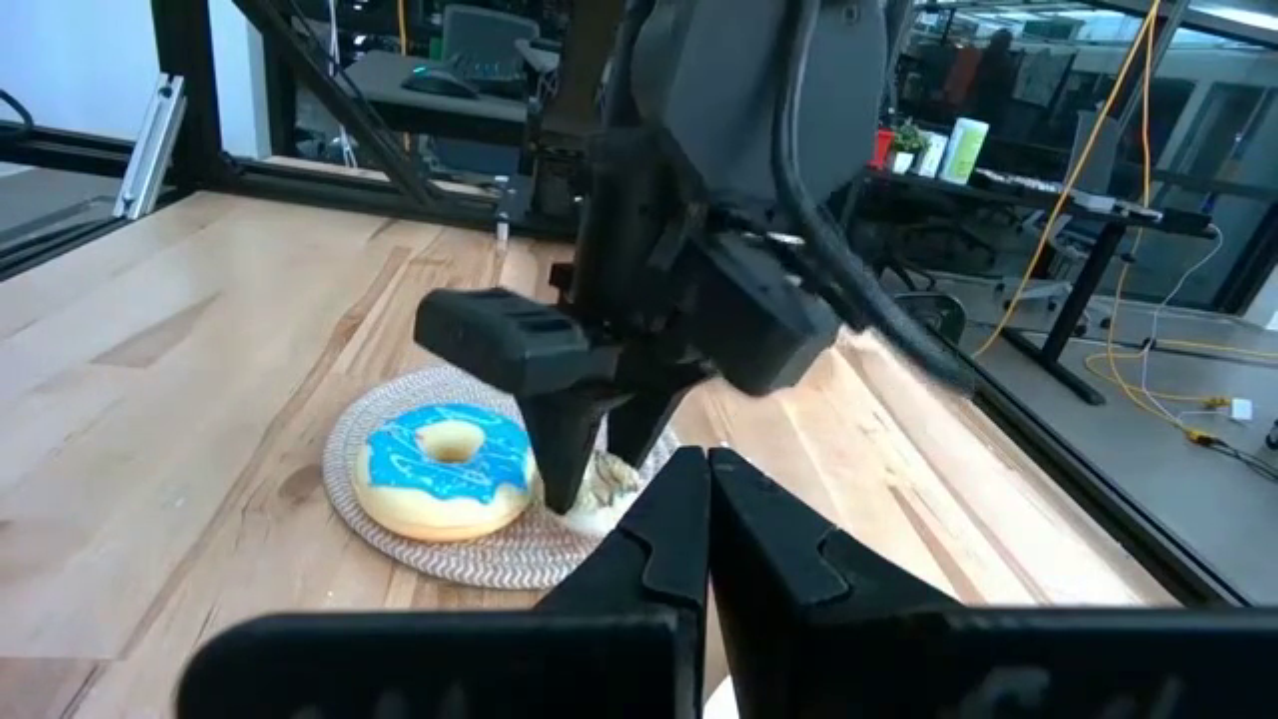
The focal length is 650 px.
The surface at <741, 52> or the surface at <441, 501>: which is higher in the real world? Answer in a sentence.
The surface at <741, 52> is higher.
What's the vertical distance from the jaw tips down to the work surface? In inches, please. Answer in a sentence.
The drop is 6.6 in.
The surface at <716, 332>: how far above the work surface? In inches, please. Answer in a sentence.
Its height is 5.3 in.
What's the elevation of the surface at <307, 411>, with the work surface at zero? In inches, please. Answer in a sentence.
It's 0.0 in up.
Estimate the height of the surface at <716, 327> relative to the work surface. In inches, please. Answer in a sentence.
It's 5.3 in up.
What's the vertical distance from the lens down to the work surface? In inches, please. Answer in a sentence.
It's 9.1 in up.
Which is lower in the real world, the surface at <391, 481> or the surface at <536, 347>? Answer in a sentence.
The surface at <391, 481> is lower.
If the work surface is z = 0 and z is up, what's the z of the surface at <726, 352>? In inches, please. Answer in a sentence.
Its height is 5.1 in.
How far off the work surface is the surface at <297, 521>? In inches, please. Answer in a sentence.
Its height is 0.0 in.
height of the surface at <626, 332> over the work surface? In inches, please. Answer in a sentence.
It's 4.8 in up.
